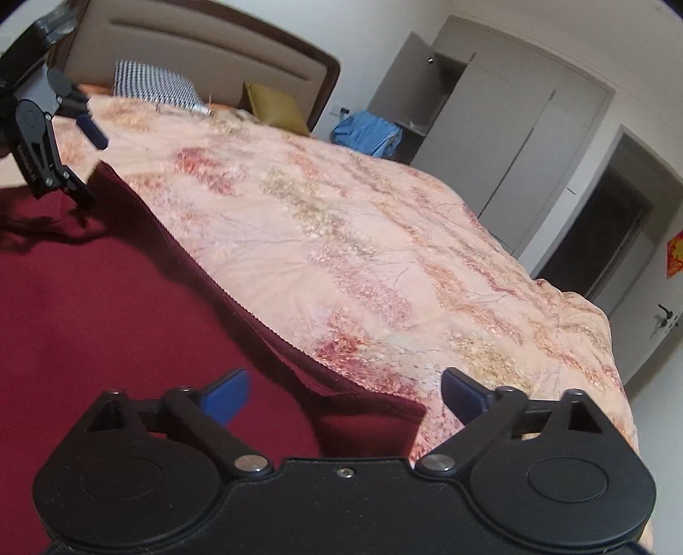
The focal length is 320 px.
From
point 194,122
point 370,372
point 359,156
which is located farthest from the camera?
point 359,156

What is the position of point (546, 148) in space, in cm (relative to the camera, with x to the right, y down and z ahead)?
(166.0, -119.6, 208.1)

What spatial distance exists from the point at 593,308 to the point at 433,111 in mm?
2977

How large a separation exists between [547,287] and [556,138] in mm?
1732

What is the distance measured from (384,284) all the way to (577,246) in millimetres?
3915

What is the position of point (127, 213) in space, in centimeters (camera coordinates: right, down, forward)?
(-22.5, -8.1, 26.4)

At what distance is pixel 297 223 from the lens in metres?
0.509

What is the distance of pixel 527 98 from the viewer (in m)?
2.051

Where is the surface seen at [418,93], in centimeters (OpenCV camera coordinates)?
(74.5, -207.4, 281.2)

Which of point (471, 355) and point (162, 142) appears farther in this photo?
point (162, 142)

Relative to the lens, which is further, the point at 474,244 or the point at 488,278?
the point at 474,244

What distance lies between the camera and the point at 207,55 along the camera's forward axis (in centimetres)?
119.2

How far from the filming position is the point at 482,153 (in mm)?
2406

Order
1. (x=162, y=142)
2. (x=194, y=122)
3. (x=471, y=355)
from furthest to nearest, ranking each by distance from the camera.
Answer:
1. (x=194, y=122)
2. (x=162, y=142)
3. (x=471, y=355)

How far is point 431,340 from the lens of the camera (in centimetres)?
40.2

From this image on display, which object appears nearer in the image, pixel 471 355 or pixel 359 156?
pixel 471 355

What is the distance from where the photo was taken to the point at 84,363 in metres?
0.154

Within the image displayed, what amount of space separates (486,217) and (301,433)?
8.942 ft

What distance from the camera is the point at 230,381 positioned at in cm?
11.2

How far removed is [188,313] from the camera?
23.7 centimetres

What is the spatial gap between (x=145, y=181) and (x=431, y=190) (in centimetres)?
128.2

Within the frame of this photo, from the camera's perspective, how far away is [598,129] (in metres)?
1.758

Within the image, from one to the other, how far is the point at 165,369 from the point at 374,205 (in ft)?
2.382
